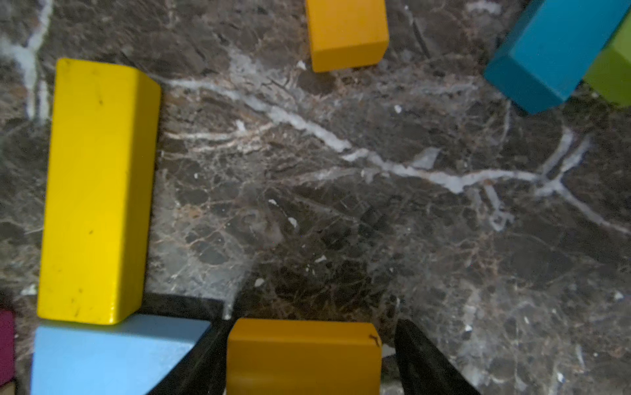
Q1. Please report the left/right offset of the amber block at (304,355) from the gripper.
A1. 0.3 cm to the left

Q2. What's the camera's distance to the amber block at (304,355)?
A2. ~8.1 cm

